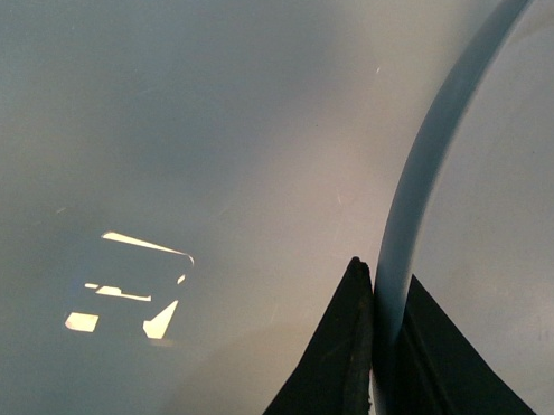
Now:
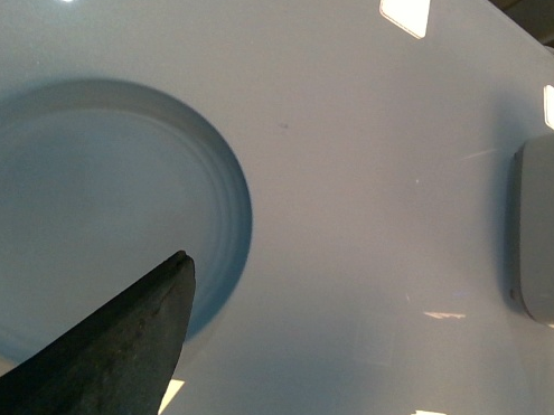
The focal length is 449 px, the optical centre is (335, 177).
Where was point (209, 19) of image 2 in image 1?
out of view
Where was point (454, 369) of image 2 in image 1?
hidden
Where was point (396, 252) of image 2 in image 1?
[306, 124]
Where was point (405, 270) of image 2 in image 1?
[314, 148]
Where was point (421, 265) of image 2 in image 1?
[337, 147]
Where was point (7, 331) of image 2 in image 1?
out of view
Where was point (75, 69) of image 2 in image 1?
out of view
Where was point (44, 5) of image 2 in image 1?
out of view
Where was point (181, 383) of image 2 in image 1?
out of view
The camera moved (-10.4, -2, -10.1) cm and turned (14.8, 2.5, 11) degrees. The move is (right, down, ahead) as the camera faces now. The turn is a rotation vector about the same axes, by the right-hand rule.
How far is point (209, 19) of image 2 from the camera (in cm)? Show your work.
Match in image 1: out of view, so can't triangulate
Depth ~ 41.5 cm
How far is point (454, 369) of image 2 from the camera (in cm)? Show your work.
Match in image 1: hidden, so can't triangulate
Depth ~ 47.9 cm
